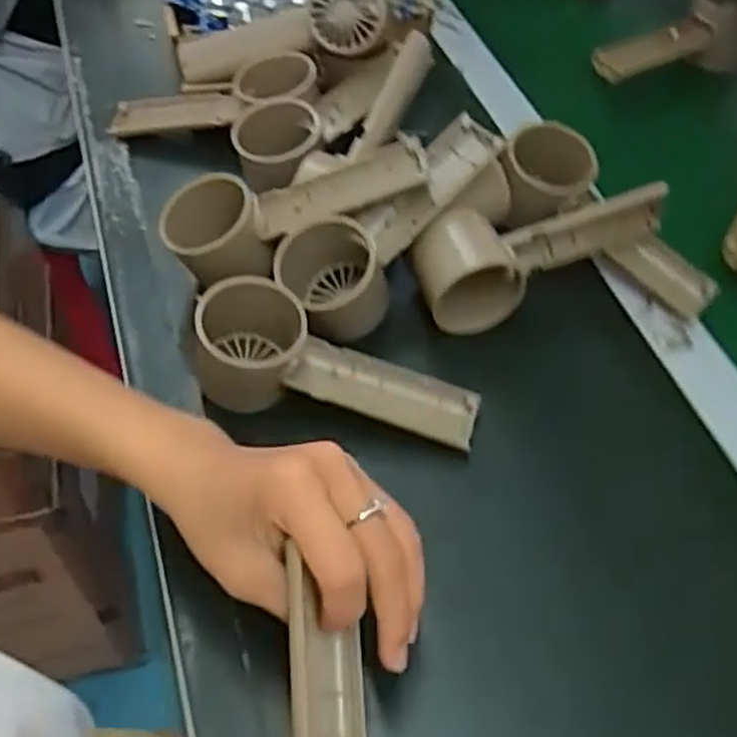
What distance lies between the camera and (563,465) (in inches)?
17.87

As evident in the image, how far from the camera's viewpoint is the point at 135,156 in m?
0.582

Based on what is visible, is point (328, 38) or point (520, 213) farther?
point (328, 38)

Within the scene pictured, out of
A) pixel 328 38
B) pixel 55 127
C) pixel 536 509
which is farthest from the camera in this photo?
pixel 55 127

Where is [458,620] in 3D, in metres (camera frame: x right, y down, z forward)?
(0.050, 0.140, 0.447)

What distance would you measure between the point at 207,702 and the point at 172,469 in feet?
0.355

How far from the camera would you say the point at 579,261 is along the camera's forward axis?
0.502 meters

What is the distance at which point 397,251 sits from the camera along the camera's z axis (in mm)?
462

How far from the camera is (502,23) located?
2.613ft

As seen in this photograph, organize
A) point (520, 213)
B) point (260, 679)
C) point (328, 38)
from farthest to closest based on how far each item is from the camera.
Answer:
1. point (328, 38)
2. point (520, 213)
3. point (260, 679)

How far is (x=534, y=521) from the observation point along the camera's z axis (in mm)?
450

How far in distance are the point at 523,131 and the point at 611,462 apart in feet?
0.726

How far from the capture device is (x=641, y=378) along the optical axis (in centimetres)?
46.3

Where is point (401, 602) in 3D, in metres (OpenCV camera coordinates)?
(0.013, 0.092, 0.315)

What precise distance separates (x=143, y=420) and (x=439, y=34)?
1.606 ft

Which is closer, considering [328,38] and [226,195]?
[226,195]

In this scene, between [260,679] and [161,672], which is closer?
[260,679]

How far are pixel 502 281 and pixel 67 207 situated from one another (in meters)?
0.642

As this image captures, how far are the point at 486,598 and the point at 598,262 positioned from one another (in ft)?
0.713

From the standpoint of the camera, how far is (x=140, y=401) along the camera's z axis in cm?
37.3

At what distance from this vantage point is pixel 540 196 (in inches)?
19.29

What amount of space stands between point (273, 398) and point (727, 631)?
0.265 metres

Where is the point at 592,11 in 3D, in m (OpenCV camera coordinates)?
(0.220, -0.352, 0.777)
